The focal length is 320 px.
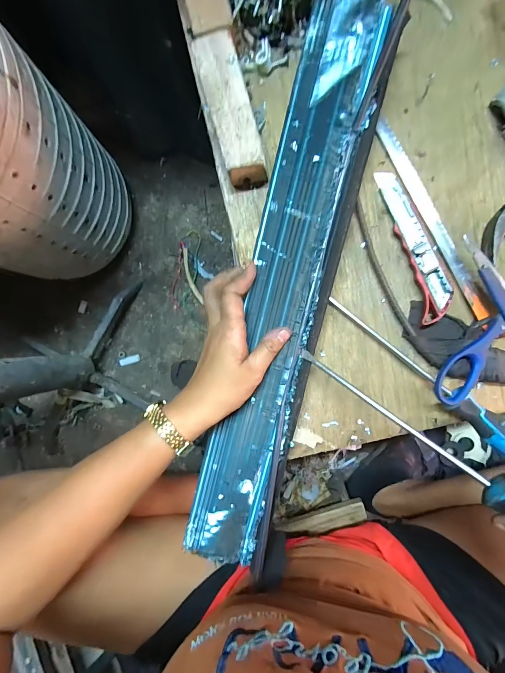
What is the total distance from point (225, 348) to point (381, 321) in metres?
0.172

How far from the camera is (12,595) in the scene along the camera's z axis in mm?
222

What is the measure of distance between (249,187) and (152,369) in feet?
1.582

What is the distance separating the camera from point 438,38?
13.08 inches

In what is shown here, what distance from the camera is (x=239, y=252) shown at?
0.356m

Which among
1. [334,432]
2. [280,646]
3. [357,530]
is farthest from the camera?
[357,530]

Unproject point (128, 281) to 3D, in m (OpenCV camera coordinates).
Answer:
(-0.257, -0.110, 0.718)

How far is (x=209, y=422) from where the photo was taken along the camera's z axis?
29.1 cm

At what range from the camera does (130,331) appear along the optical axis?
72.6cm

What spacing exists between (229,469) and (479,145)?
1.405 ft

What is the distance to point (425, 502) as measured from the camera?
477 millimetres

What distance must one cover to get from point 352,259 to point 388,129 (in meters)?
0.133

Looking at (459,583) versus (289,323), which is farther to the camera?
(459,583)

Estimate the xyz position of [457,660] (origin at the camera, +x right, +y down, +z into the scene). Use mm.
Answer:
(129, 204, 176)

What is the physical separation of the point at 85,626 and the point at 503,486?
450 mm

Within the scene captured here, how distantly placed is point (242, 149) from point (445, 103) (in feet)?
0.713

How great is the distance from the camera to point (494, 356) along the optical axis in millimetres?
305

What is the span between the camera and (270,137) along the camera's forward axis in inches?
13.89

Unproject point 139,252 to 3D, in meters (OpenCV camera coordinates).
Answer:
(-0.231, -0.170, 0.714)

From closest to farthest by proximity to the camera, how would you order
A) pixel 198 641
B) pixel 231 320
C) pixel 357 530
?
1. pixel 198 641
2. pixel 231 320
3. pixel 357 530

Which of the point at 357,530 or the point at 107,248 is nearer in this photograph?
the point at 357,530

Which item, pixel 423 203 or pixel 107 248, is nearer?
pixel 423 203

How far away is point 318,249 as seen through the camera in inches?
12.33
